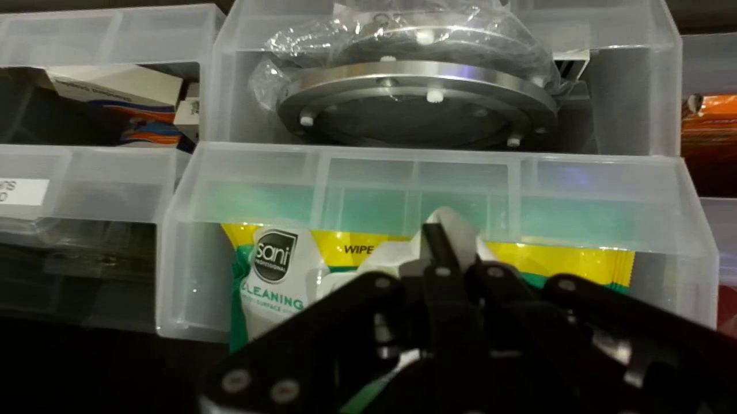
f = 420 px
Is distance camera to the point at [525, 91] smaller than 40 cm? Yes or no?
yes

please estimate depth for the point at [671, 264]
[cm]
Estimated at 20 cm.

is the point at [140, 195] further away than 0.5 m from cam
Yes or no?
no

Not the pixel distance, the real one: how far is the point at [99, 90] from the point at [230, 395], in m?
Roughly 0.41 m.

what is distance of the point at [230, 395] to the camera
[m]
Its depth is about 0.08 m.

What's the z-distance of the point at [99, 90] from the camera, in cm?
Somewhere near 39 cm.

